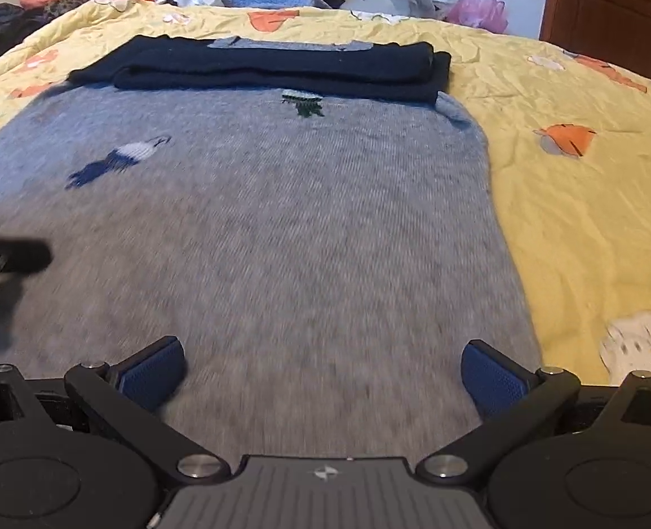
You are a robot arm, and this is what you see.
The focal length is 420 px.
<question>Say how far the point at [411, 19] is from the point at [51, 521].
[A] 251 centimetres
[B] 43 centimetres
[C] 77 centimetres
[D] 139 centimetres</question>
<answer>C</answer>
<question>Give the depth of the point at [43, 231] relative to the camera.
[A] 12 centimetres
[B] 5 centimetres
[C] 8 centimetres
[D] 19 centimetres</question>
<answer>D</answer>
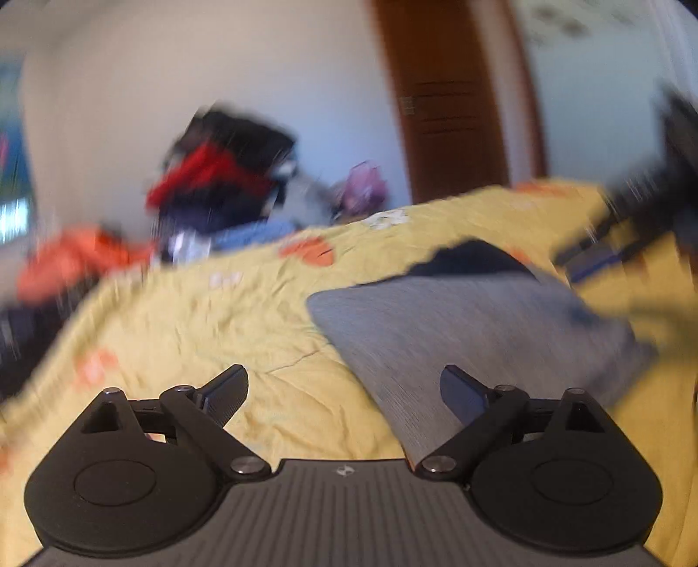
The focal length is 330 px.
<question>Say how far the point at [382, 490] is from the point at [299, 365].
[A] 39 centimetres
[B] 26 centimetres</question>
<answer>B</answer>
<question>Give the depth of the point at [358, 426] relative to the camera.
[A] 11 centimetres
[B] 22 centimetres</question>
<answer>B</answer>
